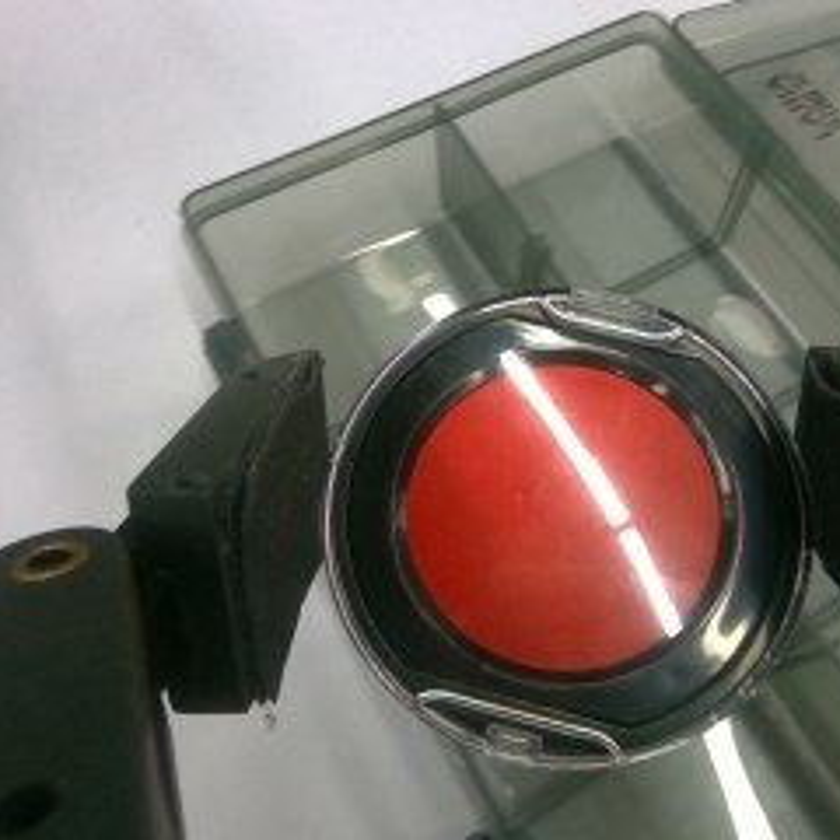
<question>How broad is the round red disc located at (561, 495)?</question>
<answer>3.5 centimetres.</answer>
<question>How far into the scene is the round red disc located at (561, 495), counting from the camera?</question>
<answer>8.6 centimetres.</answer>
